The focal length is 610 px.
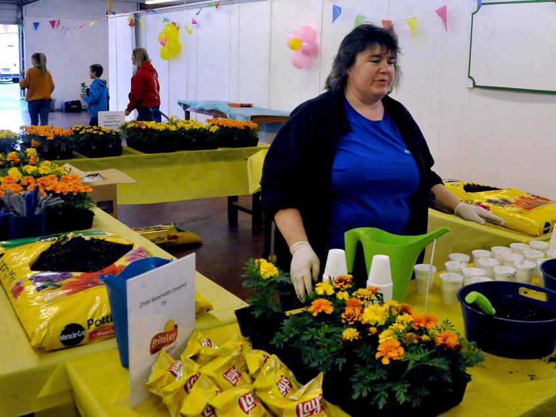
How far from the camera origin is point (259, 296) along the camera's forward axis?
4.41 feet

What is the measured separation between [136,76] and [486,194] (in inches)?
194

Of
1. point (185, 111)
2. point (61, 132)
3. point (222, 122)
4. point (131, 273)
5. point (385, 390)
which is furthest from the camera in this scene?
point (185, 111)

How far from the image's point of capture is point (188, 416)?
1.02m

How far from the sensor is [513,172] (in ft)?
15.6

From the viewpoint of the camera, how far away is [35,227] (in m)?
2.04

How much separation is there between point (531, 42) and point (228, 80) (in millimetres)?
5246

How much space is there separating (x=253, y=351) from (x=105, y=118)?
3.57 metres

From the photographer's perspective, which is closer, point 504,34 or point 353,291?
point 353,291

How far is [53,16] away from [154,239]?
13.3m

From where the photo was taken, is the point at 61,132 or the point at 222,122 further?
the point at 222,122

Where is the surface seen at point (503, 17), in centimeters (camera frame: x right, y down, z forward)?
(171, -145, 465)

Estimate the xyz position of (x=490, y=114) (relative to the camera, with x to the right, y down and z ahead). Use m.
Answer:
(1.70, -0.75, 4.90)

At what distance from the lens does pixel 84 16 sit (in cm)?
1564

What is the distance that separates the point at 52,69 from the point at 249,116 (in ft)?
35.5

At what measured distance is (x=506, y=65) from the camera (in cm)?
469

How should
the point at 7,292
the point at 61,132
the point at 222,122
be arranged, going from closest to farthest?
the point at 7,292
the point at 61,132
the point at 222,122

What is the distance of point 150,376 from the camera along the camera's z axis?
1.14m

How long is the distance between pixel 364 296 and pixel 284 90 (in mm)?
6723

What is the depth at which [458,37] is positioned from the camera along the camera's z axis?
512 centimetres

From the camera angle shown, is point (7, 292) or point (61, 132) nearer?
point (7, 292)

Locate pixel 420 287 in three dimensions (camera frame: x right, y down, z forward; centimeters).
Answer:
(40, 22, 171)

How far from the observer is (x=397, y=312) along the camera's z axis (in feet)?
3.81
